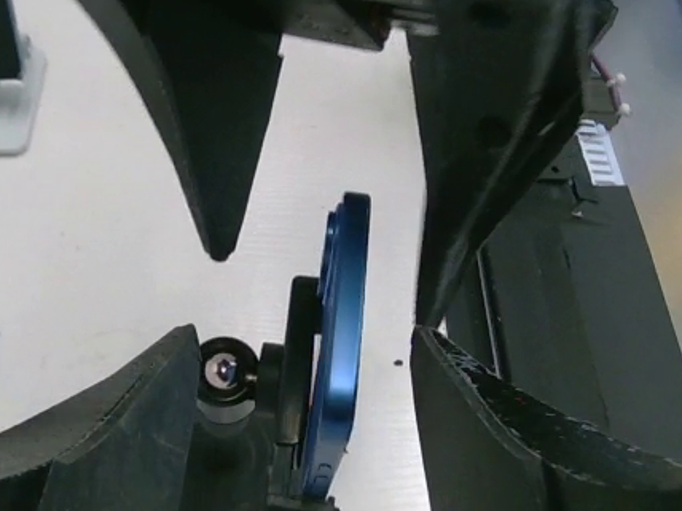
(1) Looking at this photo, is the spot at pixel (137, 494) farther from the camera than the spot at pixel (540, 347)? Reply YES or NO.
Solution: NO
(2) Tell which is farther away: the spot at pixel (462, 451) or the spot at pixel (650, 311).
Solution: spot at pixel (650, 311)
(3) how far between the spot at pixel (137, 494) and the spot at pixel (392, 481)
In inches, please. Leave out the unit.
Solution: 12.4
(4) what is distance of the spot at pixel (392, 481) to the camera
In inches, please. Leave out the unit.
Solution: 15.2
